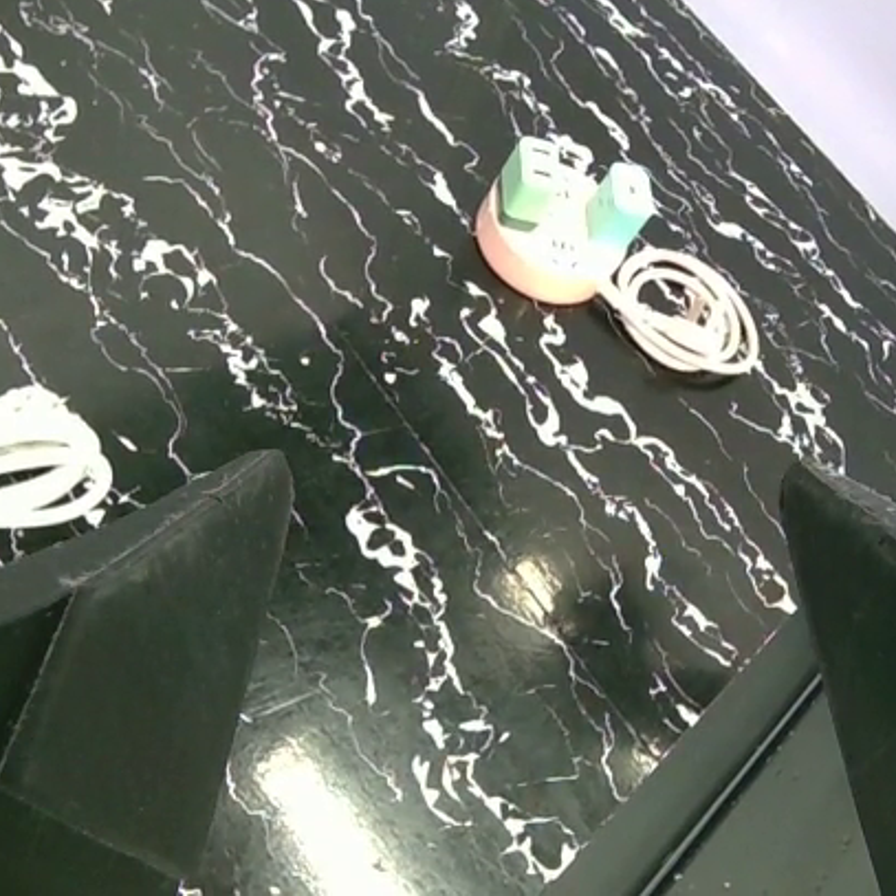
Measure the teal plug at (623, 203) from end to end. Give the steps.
Physical size: about 5.3 cm
Opposite edges: (601, 241), (644, 171)
Size in the image = sqrt((644 - 601)^2 + (241 - 171)^2) = 82 px
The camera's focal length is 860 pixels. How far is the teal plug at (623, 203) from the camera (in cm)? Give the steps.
Distance = focal length * physical size / size in the image = 860 * 5.3 / 82 = 55.6 cm
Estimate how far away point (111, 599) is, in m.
0.090
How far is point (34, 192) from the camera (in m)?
0.466
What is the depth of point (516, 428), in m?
0.516
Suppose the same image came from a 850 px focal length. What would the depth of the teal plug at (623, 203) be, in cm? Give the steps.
Distance = focal length * physical size / size in the image = 850 * 5.3 / 82 = 54.9 cm
